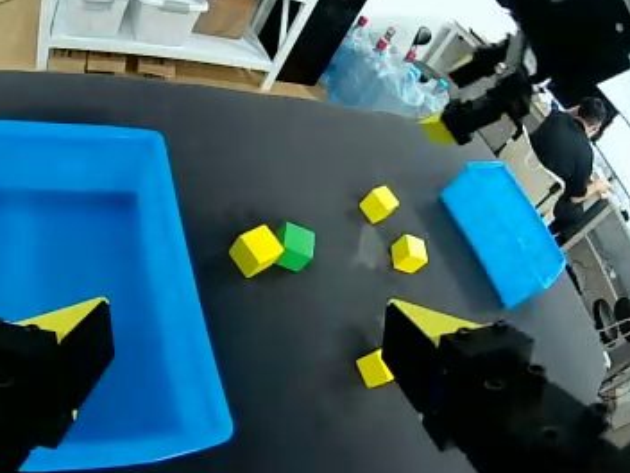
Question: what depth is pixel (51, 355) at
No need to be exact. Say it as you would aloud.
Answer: Seven centimetres.

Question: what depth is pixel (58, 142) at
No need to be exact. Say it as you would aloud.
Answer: Twenty-two centimetres.

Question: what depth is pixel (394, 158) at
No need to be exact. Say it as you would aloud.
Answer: Fifty-eight centimetres.

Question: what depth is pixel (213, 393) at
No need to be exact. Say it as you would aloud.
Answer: Nineteen centimetres.

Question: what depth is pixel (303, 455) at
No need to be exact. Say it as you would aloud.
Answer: Twenty-seven centimetres.

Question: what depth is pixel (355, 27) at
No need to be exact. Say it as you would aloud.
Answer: One hundred ninety-one centimetres.

